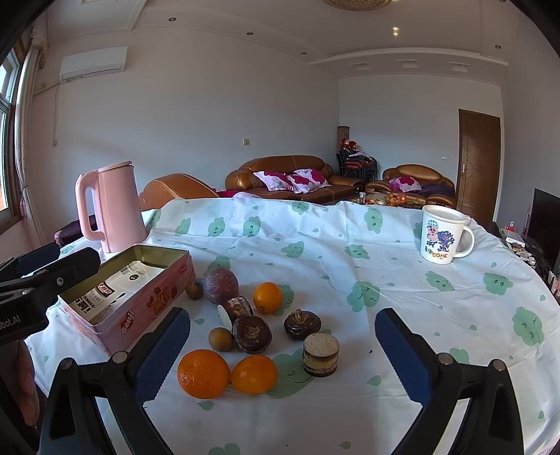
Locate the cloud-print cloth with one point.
<425, 304>
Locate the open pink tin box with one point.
<108, 331>
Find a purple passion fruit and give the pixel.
<220, 280>
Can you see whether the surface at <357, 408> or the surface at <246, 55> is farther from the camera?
the surface at <246, 55>
